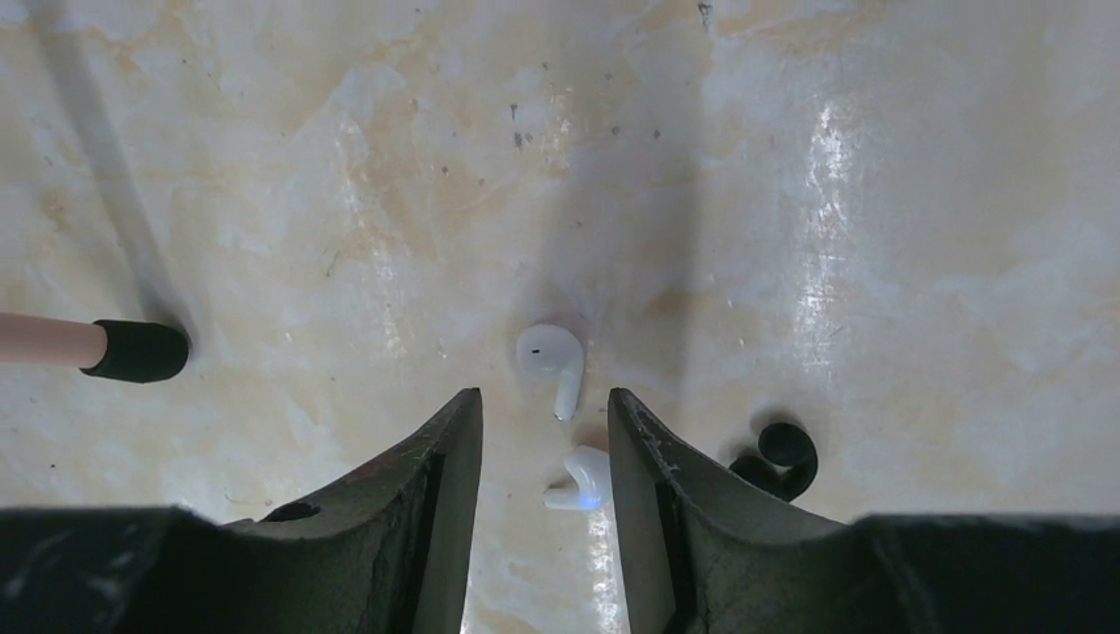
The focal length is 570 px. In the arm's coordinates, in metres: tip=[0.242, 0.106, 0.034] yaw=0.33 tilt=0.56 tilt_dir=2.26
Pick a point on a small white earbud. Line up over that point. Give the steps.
Small white earbud: at (550, 350)
Spot straight below the gripper: (562, 365)
Gap right in the picture ≈ -0.004 m
Gap up in the picture ≈ 0.004 m
Picture right, in the arm's axes = (cos(yaw), sin(yaw)) = (cos(0.33), sin(0.33)) = (0.946, 0.324)
Picture up, in the arm's axes = (-sin(yaw), cos(yaw)) = (-0.324, 0.946)
Move = gap right × picture right + gap up × picture up = -0.004 × (0.946, 0.324) + 0.004 × (-0.324, 0.946) = (-0.005, 0.002) m
Target = tip + move = (0.242, 0.106) + (-0.005, 0.002) = (0.237, 0.108) m
Distance to move = √((-0.005)² + 0.002²) = 0.005 m
Already lined up (within 0.02 m)? 0.005 < 0.02, so yes
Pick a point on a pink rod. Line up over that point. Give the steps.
Pink rod: at (40, 340)
Spot straight below the gripper: (562, 365)
Gap right in the picture ≈ -0.138 m
Gap up in the picture ≈ 0.010 m
Picture right, in the arm's axes = (cos(yaw), sin(yaw)) = (cos(0.33), sin(0.33)) = (0.946, 0.324)
Picture up, in the arm's axes = (-sin(yaw), cos(yaw)) = (-0.324, 0.946)
Move = gap right × picture right + gap up × picture up = -0.138 × (0.946, 0.324) + 0.010 × (-0.324, 0.946) = (-0.134, -0.035) m
Target = tip + move = (0.242, 0.106) + (-0.134, -0.035) = (0.108, 0.071) m
Distance to move = √((-0.134)² + (-0.035)²) = 0.138 m
Already lined up (within 0.02 m)? 0.138 ≥ 0.02, so no
